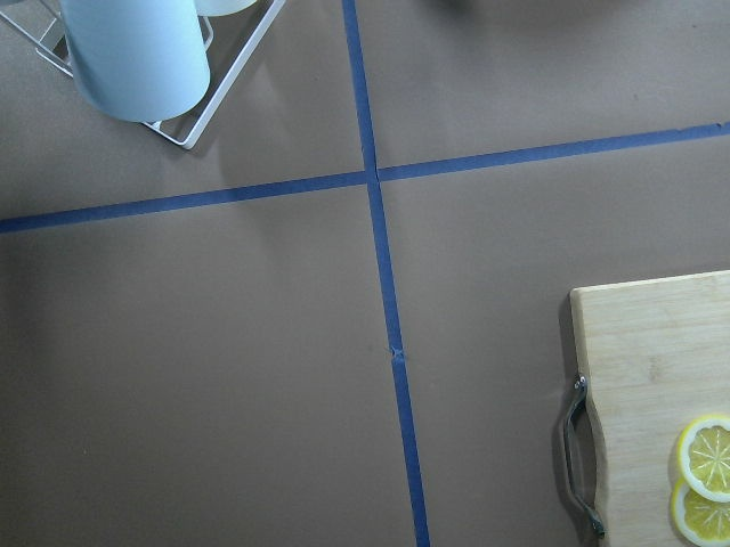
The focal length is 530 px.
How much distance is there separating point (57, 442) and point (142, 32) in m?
0.30

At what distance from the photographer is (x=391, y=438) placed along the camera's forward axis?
0.40 meters

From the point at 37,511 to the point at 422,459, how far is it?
28.9 cm

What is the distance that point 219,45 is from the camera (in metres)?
0.40

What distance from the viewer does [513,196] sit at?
15.75 inches

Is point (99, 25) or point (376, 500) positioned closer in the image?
point (99, 25)

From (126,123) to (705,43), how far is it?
445 millimetres

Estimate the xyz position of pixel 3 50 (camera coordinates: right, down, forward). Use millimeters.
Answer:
(-275, -172, 401)

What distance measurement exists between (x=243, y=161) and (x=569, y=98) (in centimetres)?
25.1

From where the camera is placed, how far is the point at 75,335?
395 millimetres

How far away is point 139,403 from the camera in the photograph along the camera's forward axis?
39.4 centimetres

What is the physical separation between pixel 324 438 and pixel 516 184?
23.9cm

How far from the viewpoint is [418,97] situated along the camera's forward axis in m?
0.40

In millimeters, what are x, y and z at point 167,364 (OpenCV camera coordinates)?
(-148, 65, 395)

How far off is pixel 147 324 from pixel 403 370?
0.19 m

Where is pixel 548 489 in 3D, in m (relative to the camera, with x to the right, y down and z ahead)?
(0.136, 0.158, 0.394)

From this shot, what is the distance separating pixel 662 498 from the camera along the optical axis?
37.8 cm

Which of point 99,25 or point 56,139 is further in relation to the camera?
point 56,139

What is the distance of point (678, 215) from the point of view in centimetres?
40.0

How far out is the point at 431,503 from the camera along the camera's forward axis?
39.4 cm

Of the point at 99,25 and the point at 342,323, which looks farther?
the point at 342,323
